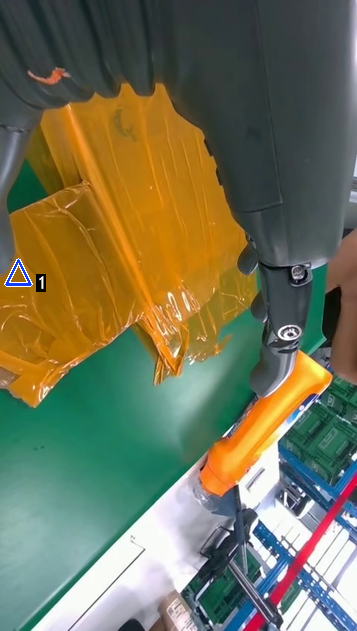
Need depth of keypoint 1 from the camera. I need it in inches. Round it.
approximately 8 in

